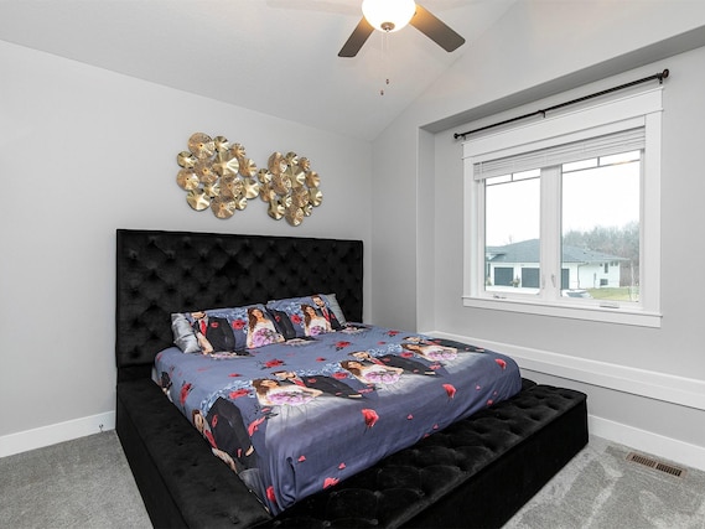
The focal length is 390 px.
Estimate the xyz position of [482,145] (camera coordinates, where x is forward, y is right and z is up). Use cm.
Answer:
(346, 118, 107)

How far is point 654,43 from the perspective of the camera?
91.1 inches

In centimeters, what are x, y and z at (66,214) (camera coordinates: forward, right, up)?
(266, -191, 33)

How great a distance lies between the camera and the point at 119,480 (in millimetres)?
2173

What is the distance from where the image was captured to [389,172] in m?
4.11

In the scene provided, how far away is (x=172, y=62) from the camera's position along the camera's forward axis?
9.34ft

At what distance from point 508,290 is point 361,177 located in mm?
1950

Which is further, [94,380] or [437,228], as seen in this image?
[437,228]

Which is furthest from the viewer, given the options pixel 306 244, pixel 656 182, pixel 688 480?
pixel 306 244

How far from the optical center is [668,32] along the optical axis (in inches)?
88.6

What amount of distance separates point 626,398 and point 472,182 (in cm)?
210

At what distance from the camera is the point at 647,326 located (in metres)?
2.51

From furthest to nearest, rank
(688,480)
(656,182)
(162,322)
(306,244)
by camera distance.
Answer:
(306,244) > (162,322) > (656,182) > (688,480)

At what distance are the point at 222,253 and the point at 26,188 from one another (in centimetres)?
127

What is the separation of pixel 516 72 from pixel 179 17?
8.07 ft

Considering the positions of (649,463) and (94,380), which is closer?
(649,463)

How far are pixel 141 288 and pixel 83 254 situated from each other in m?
0.43

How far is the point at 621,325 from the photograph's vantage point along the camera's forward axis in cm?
263

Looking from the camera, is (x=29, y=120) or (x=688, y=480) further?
(x=29, y=120)

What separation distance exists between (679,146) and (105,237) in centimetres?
388

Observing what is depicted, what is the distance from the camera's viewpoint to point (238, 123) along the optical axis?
3380 millimetres

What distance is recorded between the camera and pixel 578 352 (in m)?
2.86

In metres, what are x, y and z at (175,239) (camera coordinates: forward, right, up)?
(2.97, -1.33, 0.19)
